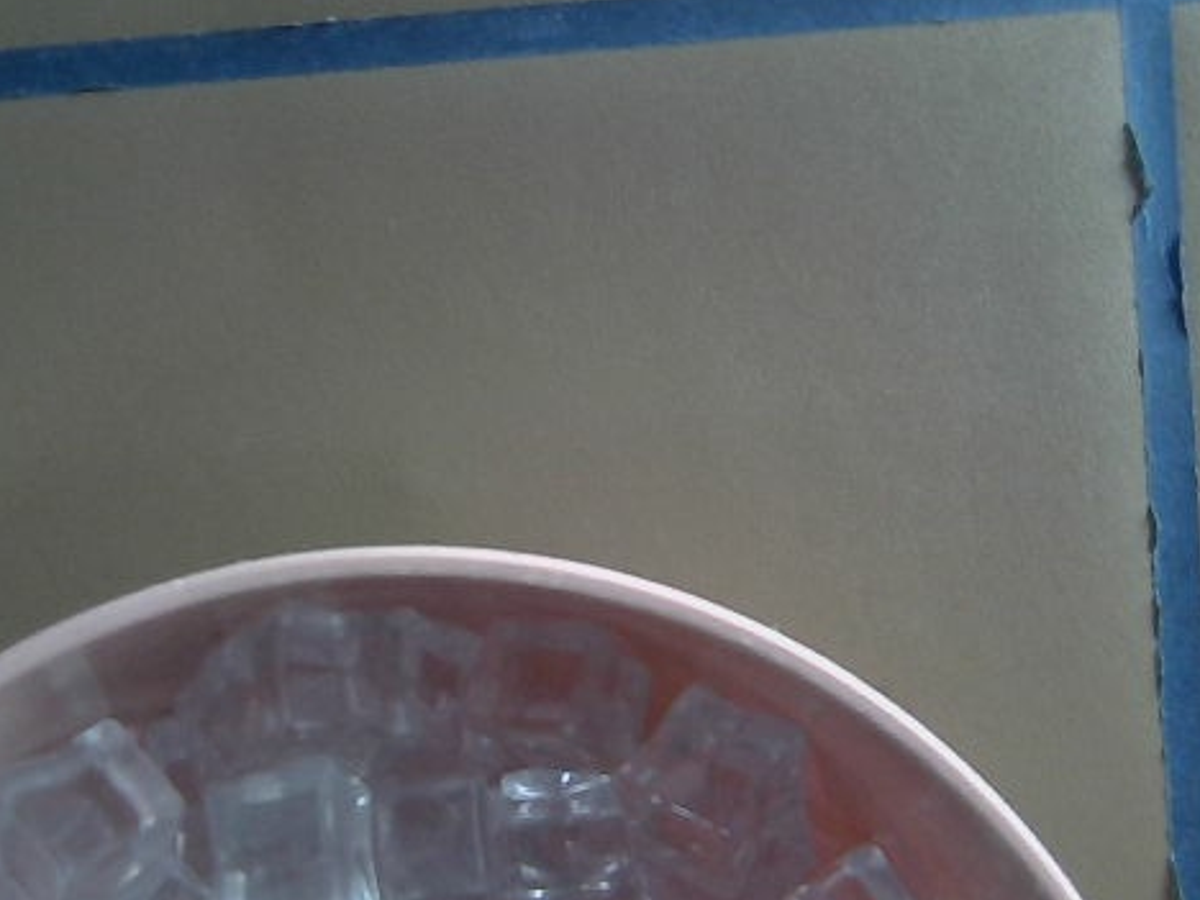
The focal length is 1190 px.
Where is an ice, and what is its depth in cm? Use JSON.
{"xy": [288, 826], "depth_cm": 18.8}
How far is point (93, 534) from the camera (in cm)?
24.6
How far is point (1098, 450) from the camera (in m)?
0.244
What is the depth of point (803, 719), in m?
0.186
